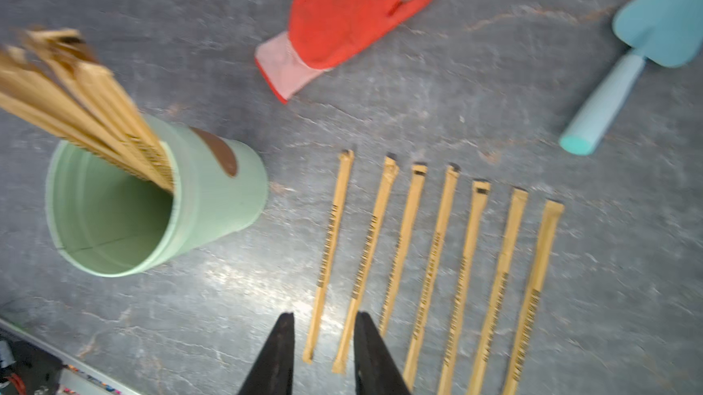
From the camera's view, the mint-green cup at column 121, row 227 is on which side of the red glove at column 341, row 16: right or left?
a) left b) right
a)
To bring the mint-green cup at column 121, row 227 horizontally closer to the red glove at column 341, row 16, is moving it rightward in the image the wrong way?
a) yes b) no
b)
